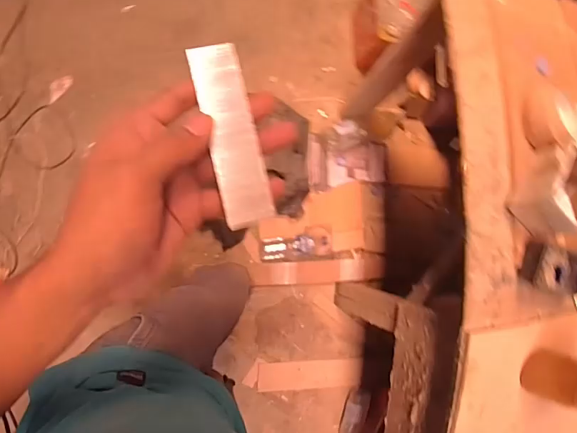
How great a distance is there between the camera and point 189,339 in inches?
25.04

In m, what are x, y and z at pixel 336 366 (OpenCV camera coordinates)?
(0.176, 0.500, 1.416)

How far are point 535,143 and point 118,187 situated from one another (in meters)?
0.704

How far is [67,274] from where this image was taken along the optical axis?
210mm

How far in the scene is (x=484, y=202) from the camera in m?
0.688

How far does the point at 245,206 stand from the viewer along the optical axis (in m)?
0.258

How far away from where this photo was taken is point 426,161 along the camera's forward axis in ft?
4.876

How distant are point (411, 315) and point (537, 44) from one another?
0.600 metres

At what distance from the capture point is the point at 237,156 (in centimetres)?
25.8

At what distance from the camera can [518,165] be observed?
69.3cm

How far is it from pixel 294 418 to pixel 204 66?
1.366 meters

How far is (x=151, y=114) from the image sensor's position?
24.5 centimetres

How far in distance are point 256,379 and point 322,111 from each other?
0.889m

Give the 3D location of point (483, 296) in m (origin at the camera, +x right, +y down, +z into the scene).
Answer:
(0.331, 0.137, 0.675)

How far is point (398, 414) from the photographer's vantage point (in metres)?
0.909

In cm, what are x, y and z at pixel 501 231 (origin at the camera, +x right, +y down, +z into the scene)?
(36.7, 3.4, 68.8)
